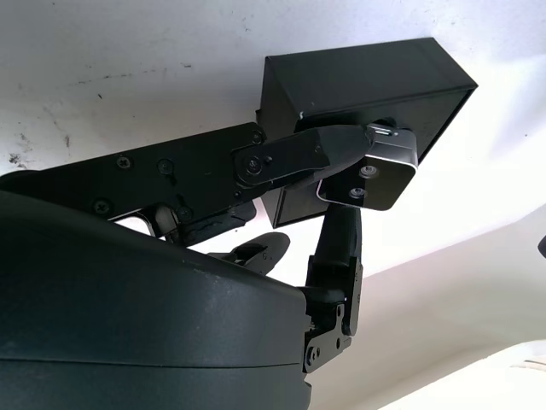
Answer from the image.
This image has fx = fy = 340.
What is the direct line distance between the surface at x=148, y=161 and the surface at x=522, y=191? Answer in cm.

Approx. 59.6 centimeters

Is the surface at x=46, y=186 or the black box at x=363, y=81 the nearer one?

The surface at x=46, y=186

Depth of the surface at x=522, y=191 from the viewer? Answer in cm.

Approx. 51.4 centimeters

Tell me if the surface at x=148, y=161 is beyond 4.7 centimeters from the camera. Answer yes or no.

Yes

Depth reading at the surface at x=476, y=143? Answer in cm.

Approx. 28.9 centimeters

distance from the black box at x=363, y=81 to the surface at x=46, y=186? Answer in cm.

Approx. 11.4 centimeters

Please identify which of the surface at x=95, y=121 and the surface at x=40, y=79 is nearest the camera.

The surface at x=40, y=79

Checking: how far is the surface at x=40, y=79 from the surface at x=114, y=84? Answer in cm.

Approx. 2.3 centimeters

